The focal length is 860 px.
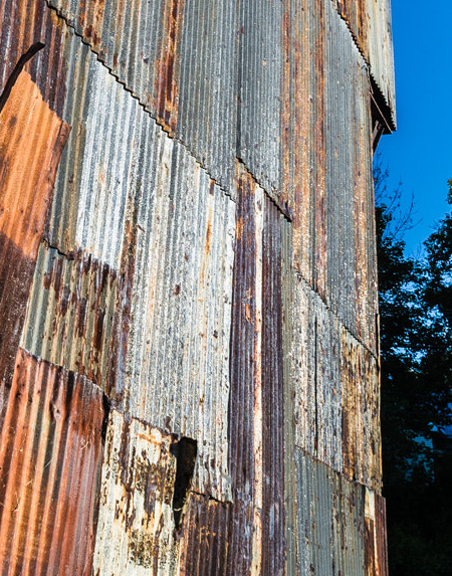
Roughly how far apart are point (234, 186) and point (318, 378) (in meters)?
2.14

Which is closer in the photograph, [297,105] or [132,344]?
[132,344]

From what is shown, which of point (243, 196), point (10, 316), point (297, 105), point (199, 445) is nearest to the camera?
point (10, 316)

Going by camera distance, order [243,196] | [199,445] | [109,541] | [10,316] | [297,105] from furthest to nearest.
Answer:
[297,105] → [243,196] → [199,445] → [109,541] → [10,316]

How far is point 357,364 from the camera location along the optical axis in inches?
328

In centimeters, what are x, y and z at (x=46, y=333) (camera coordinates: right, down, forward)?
(-77, 19, 366)

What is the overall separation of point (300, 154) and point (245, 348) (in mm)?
2295

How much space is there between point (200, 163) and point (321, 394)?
2.73 m

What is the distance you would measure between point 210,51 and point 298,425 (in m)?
2.83

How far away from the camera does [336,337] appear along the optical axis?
7769 mm

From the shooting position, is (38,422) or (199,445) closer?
(38,422)

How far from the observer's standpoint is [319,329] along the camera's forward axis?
7.30 metres

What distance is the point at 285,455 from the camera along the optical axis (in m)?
6.10

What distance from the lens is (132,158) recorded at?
4416 millimetres

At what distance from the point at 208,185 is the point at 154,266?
946 mm

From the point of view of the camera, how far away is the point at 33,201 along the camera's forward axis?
3.41 metres

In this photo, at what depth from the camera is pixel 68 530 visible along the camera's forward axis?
3532 mm

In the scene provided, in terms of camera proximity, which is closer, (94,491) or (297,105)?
(94,491)

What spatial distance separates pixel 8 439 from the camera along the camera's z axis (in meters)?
3.22

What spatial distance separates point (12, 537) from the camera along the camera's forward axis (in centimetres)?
320

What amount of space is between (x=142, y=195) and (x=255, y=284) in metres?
1.61

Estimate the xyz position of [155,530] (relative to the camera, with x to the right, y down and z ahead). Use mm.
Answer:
(-349, 1179, 4272)

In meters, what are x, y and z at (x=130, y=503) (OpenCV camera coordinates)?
(-0.45, 1.00, 4.08)
